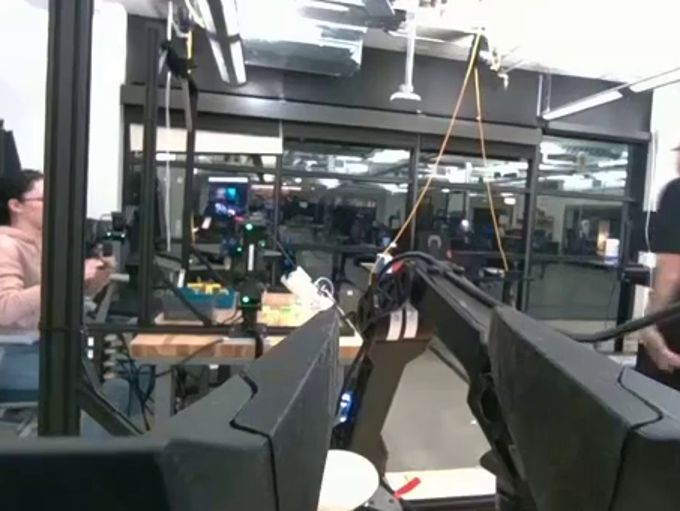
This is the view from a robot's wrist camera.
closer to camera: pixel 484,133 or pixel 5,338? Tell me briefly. Pretty sure it's pixel 5,338.
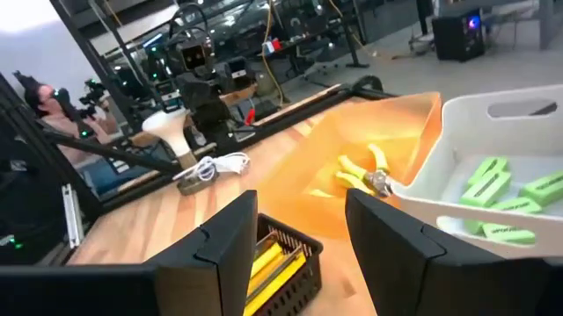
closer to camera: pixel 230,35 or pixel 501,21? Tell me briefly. Pretty sure it's pixel 501,21.
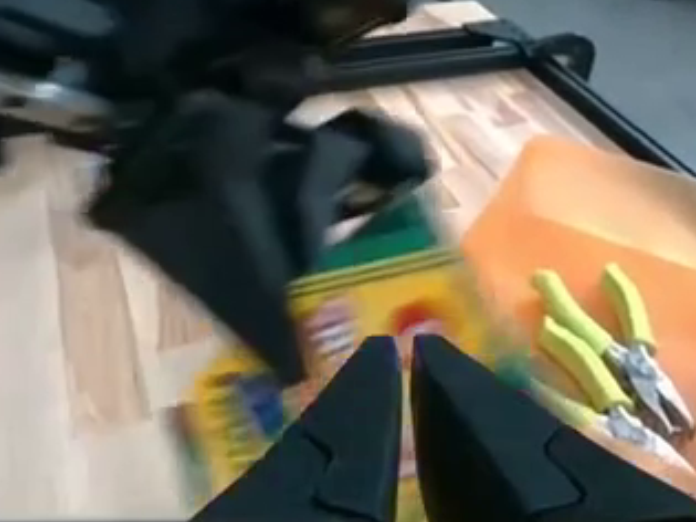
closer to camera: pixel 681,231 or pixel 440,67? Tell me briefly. Pretty sure it's pixel 681,231.
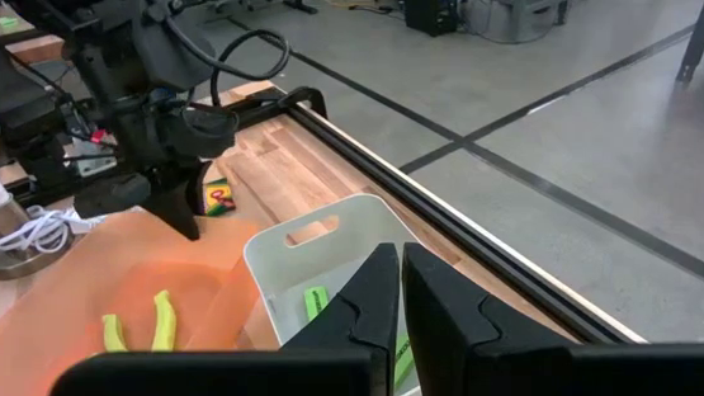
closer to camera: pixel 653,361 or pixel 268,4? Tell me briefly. Pretty sure it's pixel 653,361.
